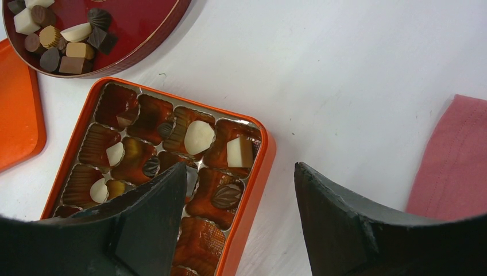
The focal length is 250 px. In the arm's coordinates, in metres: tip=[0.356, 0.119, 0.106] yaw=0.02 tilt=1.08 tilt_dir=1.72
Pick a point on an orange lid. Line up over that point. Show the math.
Orange lid: at (22, 129)
Going straight down, the gripper lands at: (255, 170)
Error right in the image ≈ -0.325 m
Error up in the image ≈ 0.064 m
Image right, in the arm's axes = (cos(yaw), sin(yaw)) = (cos(0.02), sin(0.02)) = (1.000, 0.020)
Image up, in the arm's axes = (-sin(yaw), cos(yaw)) = (-0.020, 1.000)
Move = error right × image right + error up × image up = -0.325 × (1.000, 0.020) + 0.064 × (-0.020, 1.000) = (-0.326, 0.058) m
Target = tip + move = (0.356, 0.119) + (-0.326, 0.058) = (0.030, 0.177) m
Length of the move = √((-0.326)² + 0.058²) = 0.331 m
Lined up already (within 0.02 m)? 0.331 ≥ 0.02, so no
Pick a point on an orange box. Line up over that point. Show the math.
Orange box: at (256, 180)
Going straight down, the gripper lands at: (255, 170)
Error right in the image ≈ -0.002 m
Error up in the image ≈ -0.007 m
Image right, in the arm's axes = (cos(yaw), sin(yaw)) = (cos(0.02), sin(0.02)) = (1.000, 0.020)
Image up, in the arm's axes = (-sin(yaw), cos(yaw)) = (-0.020, 1.000)
Move = error right × image right + error up × image up = -0.002 × (1.000, 0.020) + (-0.007) × (-0.020, 1.000) = (-0.002, -0.007) m
Target = tip + move = (0.356, 0.119) + (-0.002, -0.007) = (0.354, 0.112) m
Length of the move = √((-0.002)² + (-0.007)²) = 0.007 m
Lined up already (within 0.02 m)? 0.007 < 0.02, so yes
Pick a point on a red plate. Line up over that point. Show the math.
Red plate: at (146, 18)
Going straight down, the gripper lands at: (255, 170)
Error right in the image ≈ -0.142 m
Error up in the image ≈ 0.191 m
Image right, in the arm's axes = (cos(yaw), sin(yaw)) = (cos(0.02), sin(0.02)) = (1.000, 0.020)
Image up, in the arm's axes = (-sin(yaw), cos(yaw)) = (-0.020, 1.000)
Move = error right × image right + error up × image up = -0.142 × (1.000, 0.020) + 0.191 × (-0.020, 1.000) = (-0.146, 0.188) m
Target = tip + move = (0.356, 0.119) + (-0.146, 0.188) = (0.210, 0.307) m
Length of the move = √((-0.146)² + 0.188²) = 0.238 m
Lined up already (within 0.02 m)? 0.238 ≥ 0.02, so no
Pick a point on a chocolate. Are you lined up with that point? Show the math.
Chocolate: at (102, 39)
Going straight down, the gripper lands at: (255, 170)
Error right in the image ≈ -0.191 m
Error up in the image ≈ 0.162 m
Image right, in the arm's axes = (cos(yaw), sin(yaw)) = (cos(0.02), sin(0.02)) = (1.000, 0.020)
Image up, in the arm's axes = (-sin(yaw), cos(yaw)) = (-0.020, 1.000)
Move = error right × image right + error up × image up = -0.191 × (1.000, 0.020) + 0.162 × (-0.020, 1.000) = (-0.194, 0.158) m
Target = tip + move = (0.356, 0.119) + (-0.194, 0.158) = (0.162, 0.277) m
Length of the move = √((-0.194)² + 0.158²) = 0.250 m
Lined up (within 0.02 m)? 0.250 ≥ 0.02, so no
